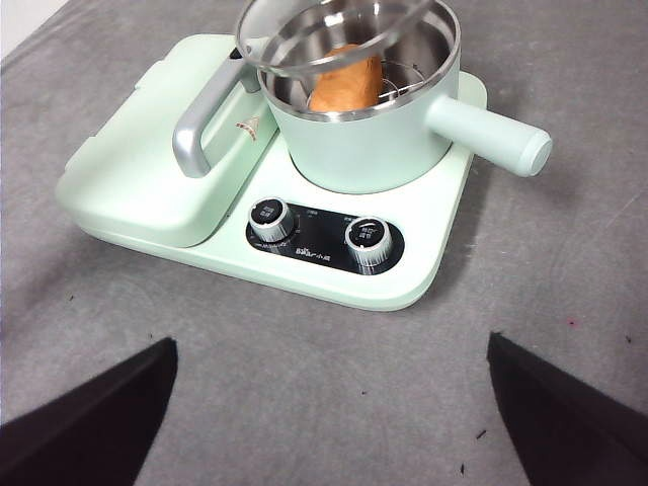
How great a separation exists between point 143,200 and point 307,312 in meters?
0.166

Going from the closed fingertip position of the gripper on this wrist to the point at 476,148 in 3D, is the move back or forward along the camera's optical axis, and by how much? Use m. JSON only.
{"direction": "forward", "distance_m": 0.192}

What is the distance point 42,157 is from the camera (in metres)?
0.609

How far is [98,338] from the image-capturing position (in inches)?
16.65

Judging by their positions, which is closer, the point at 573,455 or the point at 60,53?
the point at 573,455

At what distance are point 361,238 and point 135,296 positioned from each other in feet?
0.801

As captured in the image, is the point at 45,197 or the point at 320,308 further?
the point at 45,197

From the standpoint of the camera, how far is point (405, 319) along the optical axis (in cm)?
36.9

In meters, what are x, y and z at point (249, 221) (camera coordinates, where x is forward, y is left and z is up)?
(0.366, 0.066, 0.016)

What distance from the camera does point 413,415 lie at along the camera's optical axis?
0.326m

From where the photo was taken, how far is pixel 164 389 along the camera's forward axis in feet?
0.376

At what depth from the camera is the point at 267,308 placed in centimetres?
40.2

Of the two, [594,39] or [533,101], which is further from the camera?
[594,39]

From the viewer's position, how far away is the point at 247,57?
0.342 m

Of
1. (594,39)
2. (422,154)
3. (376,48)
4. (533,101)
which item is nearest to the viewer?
(376,48)

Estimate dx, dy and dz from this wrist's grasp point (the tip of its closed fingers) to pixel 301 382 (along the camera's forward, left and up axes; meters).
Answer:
(0.234, 0.025, -0.080)

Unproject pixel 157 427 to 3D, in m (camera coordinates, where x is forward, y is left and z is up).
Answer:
(0.113, 0.043, -0.046)

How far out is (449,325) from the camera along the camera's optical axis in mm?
358

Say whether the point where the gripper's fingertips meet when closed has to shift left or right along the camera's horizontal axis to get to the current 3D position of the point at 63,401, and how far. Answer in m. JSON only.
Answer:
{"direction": "left", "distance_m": 0.053}

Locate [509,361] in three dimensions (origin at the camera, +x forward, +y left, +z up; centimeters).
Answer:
(10.6, -4.1, -2.8)

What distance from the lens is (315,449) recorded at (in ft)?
1.074

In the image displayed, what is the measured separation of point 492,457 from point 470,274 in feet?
0.453

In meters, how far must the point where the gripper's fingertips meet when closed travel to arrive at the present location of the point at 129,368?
0.051

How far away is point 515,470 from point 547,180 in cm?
24.7

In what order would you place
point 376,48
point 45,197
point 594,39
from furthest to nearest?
point 45,197 → point 594,39 → point 376,48

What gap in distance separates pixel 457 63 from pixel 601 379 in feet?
0.799
